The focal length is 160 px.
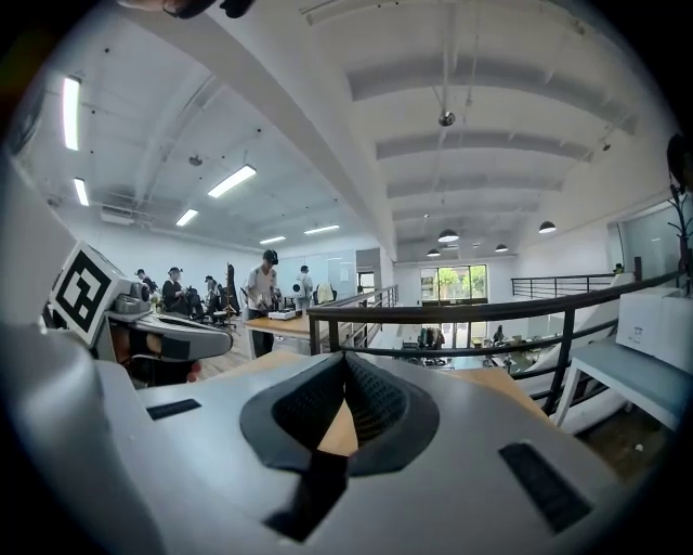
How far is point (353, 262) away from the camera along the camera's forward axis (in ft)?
18.314

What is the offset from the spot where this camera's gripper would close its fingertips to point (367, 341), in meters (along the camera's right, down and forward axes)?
(0.307, 0.912, 2.060)

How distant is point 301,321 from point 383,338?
72.31 inches

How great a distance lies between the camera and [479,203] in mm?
4040

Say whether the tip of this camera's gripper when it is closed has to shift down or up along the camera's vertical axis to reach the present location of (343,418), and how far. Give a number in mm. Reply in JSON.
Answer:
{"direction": "down", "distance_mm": 373}

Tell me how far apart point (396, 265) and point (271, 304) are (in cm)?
542.2

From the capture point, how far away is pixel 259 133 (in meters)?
2.029

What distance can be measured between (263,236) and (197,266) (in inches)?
106.58

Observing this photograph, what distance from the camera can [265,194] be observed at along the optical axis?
3892 millimetres

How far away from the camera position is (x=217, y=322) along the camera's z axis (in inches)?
142.99

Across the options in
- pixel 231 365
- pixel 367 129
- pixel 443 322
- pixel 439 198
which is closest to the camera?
pixel 443 322

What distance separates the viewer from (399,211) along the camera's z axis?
5.100m

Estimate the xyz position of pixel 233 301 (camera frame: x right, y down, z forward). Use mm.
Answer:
(-2480, 636, 3147)

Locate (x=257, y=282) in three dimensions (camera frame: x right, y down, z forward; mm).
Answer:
(-1117, 118, 1900)

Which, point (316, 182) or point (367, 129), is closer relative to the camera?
point (367, 129)

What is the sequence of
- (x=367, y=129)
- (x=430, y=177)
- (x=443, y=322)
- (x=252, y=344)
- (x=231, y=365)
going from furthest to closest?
(x=430, y=177) > (x=367, y=129) > (x=231, y=365) > (x=252, y=344) > (x=443, y=322)

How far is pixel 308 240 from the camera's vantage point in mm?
5995

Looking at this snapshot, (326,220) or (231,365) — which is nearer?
(231,365)

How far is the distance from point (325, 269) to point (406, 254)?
3.281m

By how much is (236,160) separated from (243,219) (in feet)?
10.041

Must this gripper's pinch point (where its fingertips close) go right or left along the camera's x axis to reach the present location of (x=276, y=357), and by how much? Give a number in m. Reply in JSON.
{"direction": "left", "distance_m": 0.374}

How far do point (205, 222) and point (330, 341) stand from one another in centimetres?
631.0

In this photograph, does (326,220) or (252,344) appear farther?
(326,220)

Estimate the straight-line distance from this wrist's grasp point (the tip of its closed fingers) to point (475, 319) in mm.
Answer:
829

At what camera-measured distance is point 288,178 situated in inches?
132.39

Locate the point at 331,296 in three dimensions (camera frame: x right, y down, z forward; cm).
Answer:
(-29.3, 48.2, 331.3)

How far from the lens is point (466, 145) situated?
6.983ft
